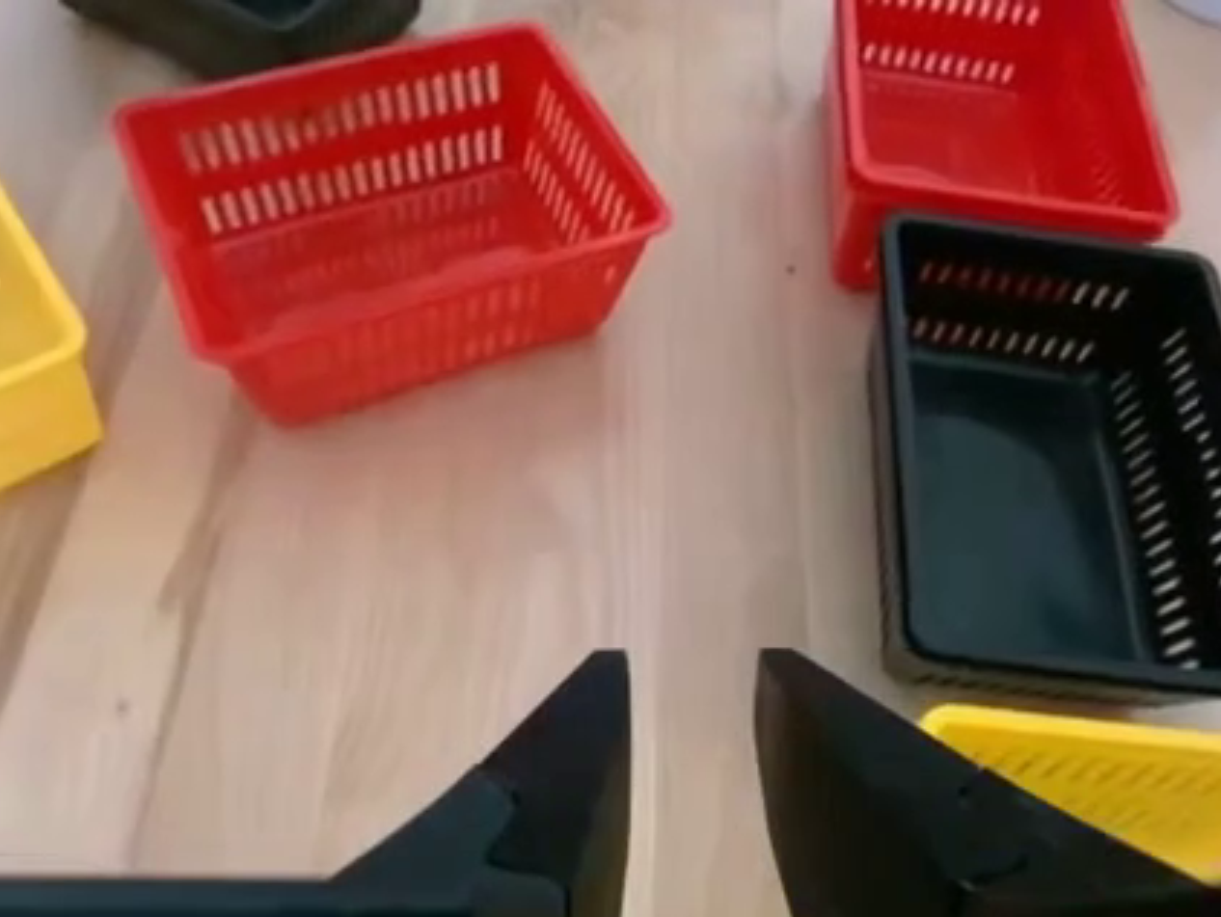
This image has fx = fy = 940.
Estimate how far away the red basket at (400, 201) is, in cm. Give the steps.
Physical size ≈ 11.6 cm
Edges: (354, 55), (454, 372)
Apparent size = √((454 − 354)² + (372 − 55)²) = 332 px
Depth = focal length × physical size ÷ apparent size = 940 × 11.6 ÷ 332 = 32.8 cm
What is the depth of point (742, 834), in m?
0.259
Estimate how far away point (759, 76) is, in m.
0.420
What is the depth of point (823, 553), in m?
0.305
